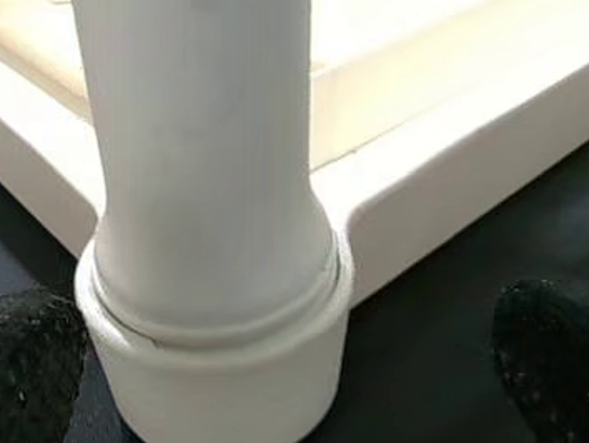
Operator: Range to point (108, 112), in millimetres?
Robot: 99
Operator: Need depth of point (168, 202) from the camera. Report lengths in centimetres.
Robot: 10.3
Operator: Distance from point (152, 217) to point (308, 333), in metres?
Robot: 0.035
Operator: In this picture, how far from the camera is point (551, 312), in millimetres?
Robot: 90
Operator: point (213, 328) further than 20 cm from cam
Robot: No
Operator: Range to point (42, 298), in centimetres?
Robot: 8.8
